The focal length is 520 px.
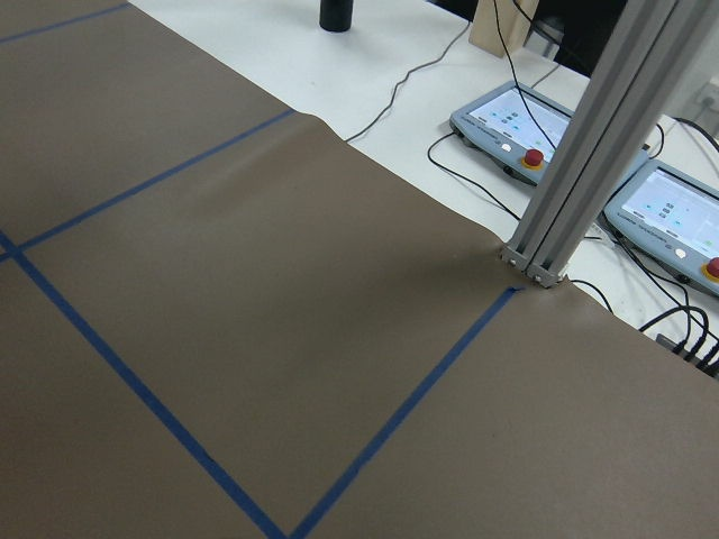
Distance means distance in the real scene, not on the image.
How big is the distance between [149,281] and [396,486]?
1.019 feet

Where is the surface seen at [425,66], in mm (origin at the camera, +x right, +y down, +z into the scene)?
(134, -419, 1081)

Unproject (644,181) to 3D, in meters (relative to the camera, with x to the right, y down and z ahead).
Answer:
(0.472, -0.144, 0.863)

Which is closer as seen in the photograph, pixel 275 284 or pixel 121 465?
pixel 121 465

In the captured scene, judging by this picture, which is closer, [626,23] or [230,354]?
[626,23]

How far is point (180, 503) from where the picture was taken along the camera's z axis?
39.7 centimetres

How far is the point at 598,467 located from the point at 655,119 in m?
0.298

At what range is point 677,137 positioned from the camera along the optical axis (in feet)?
3.331

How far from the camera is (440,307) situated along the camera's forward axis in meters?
0.549

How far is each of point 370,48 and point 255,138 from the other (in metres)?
0.526

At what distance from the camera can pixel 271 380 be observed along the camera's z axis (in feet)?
1.548

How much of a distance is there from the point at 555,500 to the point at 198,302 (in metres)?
0.371

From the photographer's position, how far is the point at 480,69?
3.626ft

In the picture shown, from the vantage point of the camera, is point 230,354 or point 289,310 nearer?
point 230,354

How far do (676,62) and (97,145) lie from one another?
0.623 metres

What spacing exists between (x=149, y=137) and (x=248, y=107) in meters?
0.145

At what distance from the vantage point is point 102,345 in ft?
1.557

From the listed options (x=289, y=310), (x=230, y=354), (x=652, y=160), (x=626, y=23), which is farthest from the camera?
(x=652, y=160)

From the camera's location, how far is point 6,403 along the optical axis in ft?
1.411

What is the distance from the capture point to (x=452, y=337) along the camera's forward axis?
1.723ft

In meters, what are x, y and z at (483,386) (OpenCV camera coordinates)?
(0.117, 0.113, 0.494)

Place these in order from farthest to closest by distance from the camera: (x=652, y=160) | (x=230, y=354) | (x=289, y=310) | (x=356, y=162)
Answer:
1. (x=652, y=160)
2. (x=356, y=162)
3. (x=289, y=310)
4. (x=230, y=354)

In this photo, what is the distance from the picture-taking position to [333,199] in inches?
25.09
